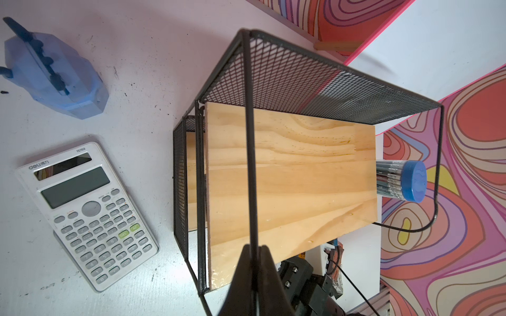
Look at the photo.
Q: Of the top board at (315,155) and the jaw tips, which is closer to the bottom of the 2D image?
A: The jaw tips.
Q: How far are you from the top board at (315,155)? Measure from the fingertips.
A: 0.147 metres.
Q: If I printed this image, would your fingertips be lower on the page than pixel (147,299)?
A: No.
